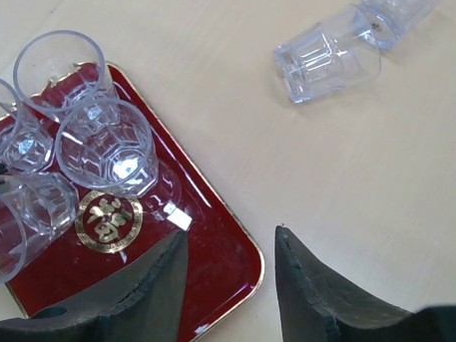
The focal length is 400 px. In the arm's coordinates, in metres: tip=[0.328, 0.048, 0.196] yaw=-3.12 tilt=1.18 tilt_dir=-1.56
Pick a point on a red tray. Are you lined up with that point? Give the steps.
Red tray: at (226, 271)
Going straight down, the gripper lands at: (235, 275)
Gap right in the picture ≈ -0.007 m
Gap up in the picture ≈ 0.003 m
Picture right, in the arm's axes = (cos(yaw), sin(yaw)) = (cos(-3.12), sin(-3.12)) = (-1.000, -0.022)
Picture up, in the arm's axes = (-sin(yaw), cos(yaw)) = (0.022, -1.000)
Move = gap right × picture right + gap up × picture up = -0.007 × (-1.000, -0.022) + 0.003 × (0.022, -1.000) = (0.007, -0.003) m
Target = tip + move = (0.328, 0.048) + (0.007, -0.003) = (0.335, 0.045) m
Length of the move = √(0.007² + (-0.003)²) = 0.008 m
Lined up (within 0.02 m)? 0.008 < 0.02, so yes
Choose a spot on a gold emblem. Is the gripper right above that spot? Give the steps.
Gold emblem: at (108, 219)
Going straight down, the gripper lands at: (235, 275)
Gap right in the picture ≈ -0.102 m
Gap up in the picture ≈ 0.045 m
Picture right, in the arm's axes = (cos(yaw), sin(yaw)) = (cos(-3.12), sin(-3.12)) = (-1.000, -0.022)
Picture up, in the arm's axes = (-sin(yaw), cos(yaw)) = (0.022, -1.000)
Move = gap right × picture right + gap up × picture up = -0.102 × (-1.000, -0.022) + 0.045 × (0.022, -1.000) = (0.103, -0.043) m
Target = tip + move = (0.328, 0.048) + (0.103, -0.043) = (0.431, 0.005) m
Length of the move = √(0.103² + (-0.043)²) = 0.112 m
Lined up (within 0.02 m)? 0.112 ≥ 0.02, so no
